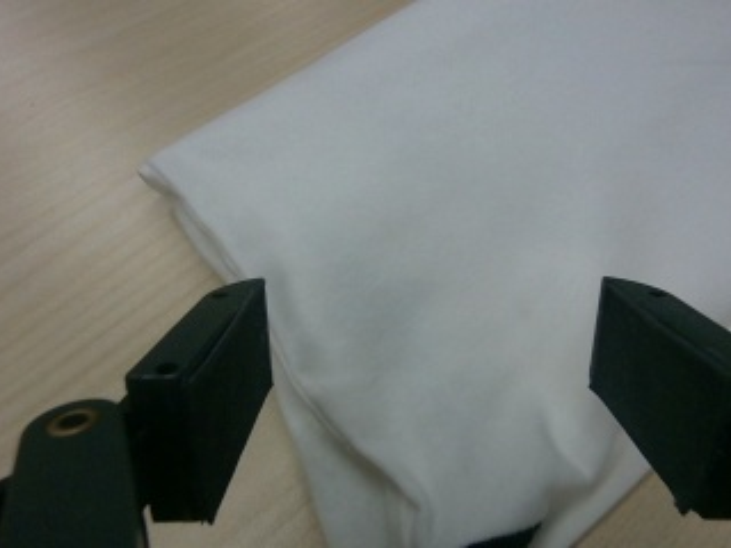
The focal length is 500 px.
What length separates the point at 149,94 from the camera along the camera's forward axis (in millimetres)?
250

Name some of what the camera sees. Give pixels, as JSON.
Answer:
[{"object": "cloth", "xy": [501, 172]}]

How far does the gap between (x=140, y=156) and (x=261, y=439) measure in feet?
0.476

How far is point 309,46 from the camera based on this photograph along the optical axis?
10.19 inches

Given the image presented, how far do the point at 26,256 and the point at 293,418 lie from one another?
0.130 meters

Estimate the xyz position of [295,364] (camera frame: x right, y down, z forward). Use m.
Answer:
(-0.021, 0.027, 0.149)

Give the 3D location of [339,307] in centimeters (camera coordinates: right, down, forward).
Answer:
(-0.8, 1.0, 15.6)

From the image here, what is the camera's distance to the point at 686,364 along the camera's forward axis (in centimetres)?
7.2

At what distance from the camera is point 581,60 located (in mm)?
217

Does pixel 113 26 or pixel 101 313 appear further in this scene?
pixel 113 26

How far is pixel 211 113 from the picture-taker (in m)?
0.235

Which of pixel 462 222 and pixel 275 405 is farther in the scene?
pixel 462 222

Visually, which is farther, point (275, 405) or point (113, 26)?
point (113, 26)

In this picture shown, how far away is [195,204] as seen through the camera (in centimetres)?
19.4

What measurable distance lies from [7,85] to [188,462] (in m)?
0.289

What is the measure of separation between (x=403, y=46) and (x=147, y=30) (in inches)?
6.01

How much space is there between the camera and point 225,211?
0.188 m

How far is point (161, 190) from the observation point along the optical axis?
20.8cm
